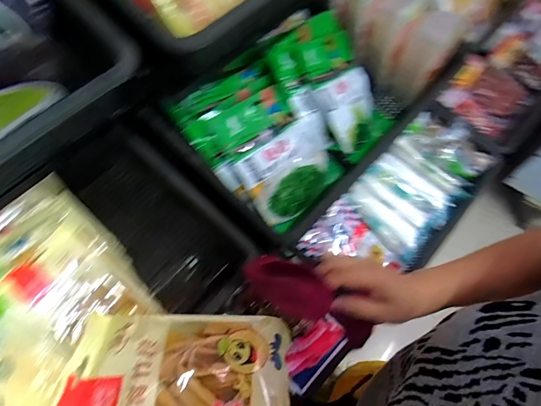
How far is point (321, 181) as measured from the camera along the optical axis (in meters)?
0.636

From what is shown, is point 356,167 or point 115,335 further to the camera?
point 356,167

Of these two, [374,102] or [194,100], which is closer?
[194,100]

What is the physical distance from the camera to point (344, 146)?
63.9 centimetres

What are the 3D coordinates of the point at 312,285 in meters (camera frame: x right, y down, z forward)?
(0.042, 0.083, 0.333)

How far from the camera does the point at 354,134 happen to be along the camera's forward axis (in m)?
0.645

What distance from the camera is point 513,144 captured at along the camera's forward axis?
111.4cm

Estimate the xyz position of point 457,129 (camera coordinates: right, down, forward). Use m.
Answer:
(0.523, -0.205, 0.926)

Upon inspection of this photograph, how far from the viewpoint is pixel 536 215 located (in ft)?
4.708

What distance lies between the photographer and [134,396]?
0.963 feet

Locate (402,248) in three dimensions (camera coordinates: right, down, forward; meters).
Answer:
(0.324, 0.112, 0.811)

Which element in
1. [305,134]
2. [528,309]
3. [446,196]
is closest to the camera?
[528,309]

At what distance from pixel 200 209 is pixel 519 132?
1.130 metres

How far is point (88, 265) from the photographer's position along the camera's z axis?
1.579ft

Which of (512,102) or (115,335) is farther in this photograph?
(512,102)

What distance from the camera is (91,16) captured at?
37.0cm

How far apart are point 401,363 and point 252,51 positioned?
23.00 inches

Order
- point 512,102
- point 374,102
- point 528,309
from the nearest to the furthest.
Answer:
point 528,309 → point 374,102 → point 512,102

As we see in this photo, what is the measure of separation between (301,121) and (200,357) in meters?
0.433

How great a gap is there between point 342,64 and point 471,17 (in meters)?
0.449

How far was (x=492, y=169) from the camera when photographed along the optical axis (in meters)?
0.878

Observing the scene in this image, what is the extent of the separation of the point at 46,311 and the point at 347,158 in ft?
1.800

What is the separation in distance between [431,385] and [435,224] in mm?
640
